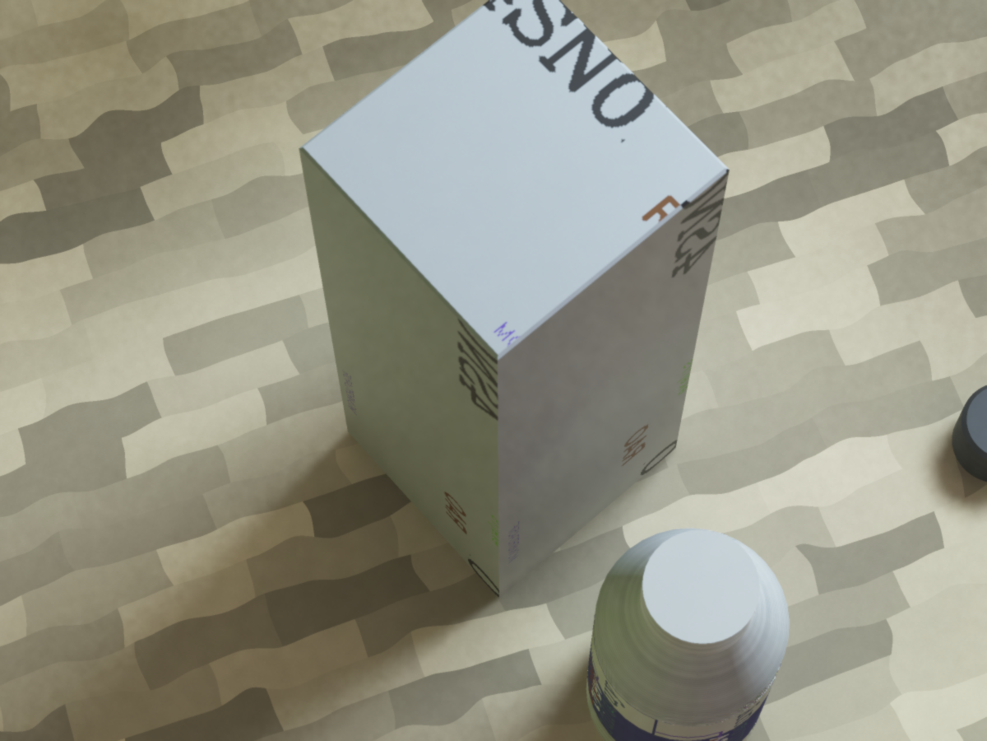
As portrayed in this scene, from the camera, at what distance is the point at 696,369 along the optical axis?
0.80 metres

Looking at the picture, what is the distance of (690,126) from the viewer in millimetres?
830

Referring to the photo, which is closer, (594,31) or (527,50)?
(527,50)

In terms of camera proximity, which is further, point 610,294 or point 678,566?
point 678,566

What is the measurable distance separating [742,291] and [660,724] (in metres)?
0.17

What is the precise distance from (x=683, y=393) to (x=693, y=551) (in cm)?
8.8

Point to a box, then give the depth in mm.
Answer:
(513, 278), 592 mm

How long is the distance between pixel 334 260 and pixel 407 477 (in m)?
0.13

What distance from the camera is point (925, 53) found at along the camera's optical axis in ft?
2.75

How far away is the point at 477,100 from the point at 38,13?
11.16 inches

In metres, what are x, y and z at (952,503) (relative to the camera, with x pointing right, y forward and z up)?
(0.139, 0.785, -0.040)

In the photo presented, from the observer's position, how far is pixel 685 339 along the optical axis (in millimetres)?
696

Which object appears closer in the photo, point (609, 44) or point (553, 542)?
point (553, 542)

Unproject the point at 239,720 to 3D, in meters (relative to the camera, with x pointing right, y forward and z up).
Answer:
(-0.075, 0.763, -0.103)

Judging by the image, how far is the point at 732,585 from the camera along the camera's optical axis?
0.66 meters

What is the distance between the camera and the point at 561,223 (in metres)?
0.60

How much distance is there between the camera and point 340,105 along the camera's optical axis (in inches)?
32.80

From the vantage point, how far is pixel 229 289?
811 millimetres
